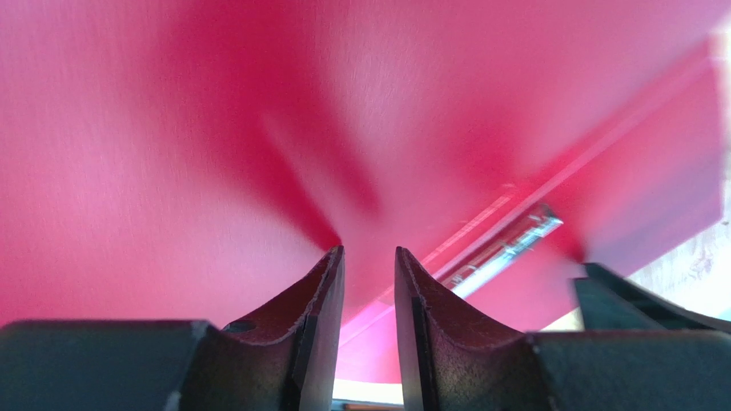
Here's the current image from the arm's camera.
Q: Less than 20 cm between the lens and the surface at x=376, y=49? Reply YES or NO.
A: YES
Q: Less than 5.1 cm between the lens and the surface at x=473, y=23? Reply YES or NO.
A: NO
Q: Less than 30 cm between the lens and the surface at x=84, y=205? Reply YES or NO.
A: YES
Q: Less than 20 cm between the lens and the surface at x=601, y=22? Reply YES or NO.
A: YES
Q: Less than 50 cm between the lens and the surface at x=618, y=162? Reply YES or NO.
A: YES
Q: Less than 30 cm between the lens and the surface at x=276, y=263? Reply YES or NO.
A: YES
Q: does the surface at x=220, y=24 exceed 5.9 cm in distance from the camera
Reply YES or NO.
A: YES
